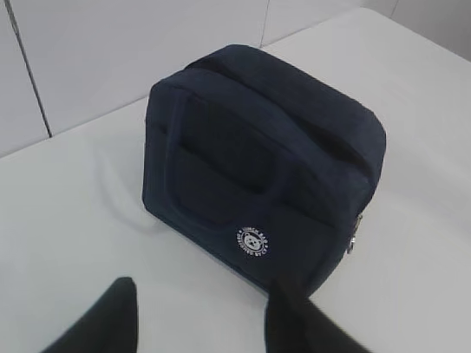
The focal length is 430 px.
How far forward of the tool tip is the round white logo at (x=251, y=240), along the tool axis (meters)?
Estimated 0.277m.

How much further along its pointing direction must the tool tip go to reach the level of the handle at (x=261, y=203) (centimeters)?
Approximately 25.2cm.

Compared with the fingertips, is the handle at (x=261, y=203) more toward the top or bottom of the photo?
The handle at (x=261, y=203) is nearer the top of the photo than the fingertips.

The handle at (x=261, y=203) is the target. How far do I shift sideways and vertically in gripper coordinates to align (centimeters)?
The gripper should go 5.6cm right and 6.8cm down.

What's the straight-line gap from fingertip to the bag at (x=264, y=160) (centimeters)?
24.4cm in a straight line.

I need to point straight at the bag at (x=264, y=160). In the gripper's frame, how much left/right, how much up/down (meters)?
Shift 0.053m right and 0.023m down.

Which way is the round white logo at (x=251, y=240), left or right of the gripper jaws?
Easy: right.

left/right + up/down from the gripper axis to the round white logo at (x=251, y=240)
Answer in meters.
Go 0.053m right and 0.118m down.

